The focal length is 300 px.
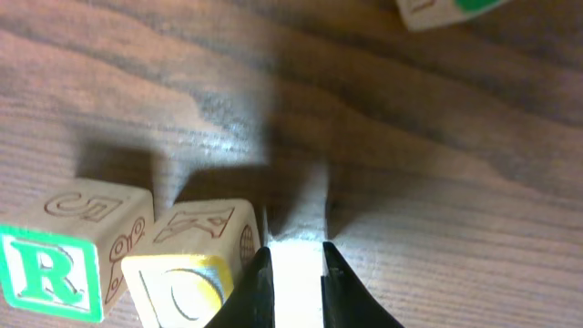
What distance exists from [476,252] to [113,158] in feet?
0.424

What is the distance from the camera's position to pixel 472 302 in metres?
0.108

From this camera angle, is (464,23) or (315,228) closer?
(464,23)

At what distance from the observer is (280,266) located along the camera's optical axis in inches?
4.35

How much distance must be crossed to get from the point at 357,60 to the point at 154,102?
63 millimetres

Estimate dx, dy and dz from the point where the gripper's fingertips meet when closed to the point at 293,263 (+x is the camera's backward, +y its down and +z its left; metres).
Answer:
(-0.015, 0.003, -0.002)

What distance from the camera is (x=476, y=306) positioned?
10.8 centimetres

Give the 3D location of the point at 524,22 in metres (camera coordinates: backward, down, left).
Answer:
(-0.076, -0.037, -0.061)

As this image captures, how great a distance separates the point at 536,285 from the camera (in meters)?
0.103

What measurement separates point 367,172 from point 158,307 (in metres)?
0.074

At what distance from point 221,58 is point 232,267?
0.196 ft

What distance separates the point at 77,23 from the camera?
87 mm

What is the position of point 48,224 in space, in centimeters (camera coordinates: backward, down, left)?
(-8.0, 1.7, 6.5)

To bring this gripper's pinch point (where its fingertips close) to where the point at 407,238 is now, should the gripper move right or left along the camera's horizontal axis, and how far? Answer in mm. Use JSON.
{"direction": "right", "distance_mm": 41}

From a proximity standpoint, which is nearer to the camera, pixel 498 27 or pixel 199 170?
pixel 498 27

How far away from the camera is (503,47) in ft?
0.259

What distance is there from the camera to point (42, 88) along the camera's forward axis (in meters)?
0.095

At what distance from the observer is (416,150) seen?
0.091 meters

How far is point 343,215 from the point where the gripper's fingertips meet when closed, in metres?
0.026

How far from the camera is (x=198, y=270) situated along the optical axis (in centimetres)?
7.8

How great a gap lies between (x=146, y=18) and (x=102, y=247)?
6.6 centimetres

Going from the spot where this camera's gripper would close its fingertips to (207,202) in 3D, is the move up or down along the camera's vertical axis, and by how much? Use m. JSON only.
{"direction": "up", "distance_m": 0.021}

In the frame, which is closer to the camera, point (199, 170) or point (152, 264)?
point (152, 264)

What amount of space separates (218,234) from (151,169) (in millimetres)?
37

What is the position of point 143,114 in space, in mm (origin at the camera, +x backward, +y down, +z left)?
(-95, -16, 47)
